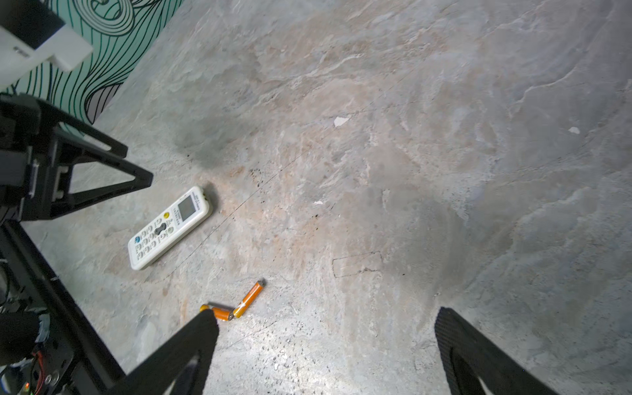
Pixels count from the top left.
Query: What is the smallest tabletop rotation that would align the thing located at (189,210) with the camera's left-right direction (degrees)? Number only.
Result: 33
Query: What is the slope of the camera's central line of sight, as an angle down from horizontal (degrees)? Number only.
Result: 63
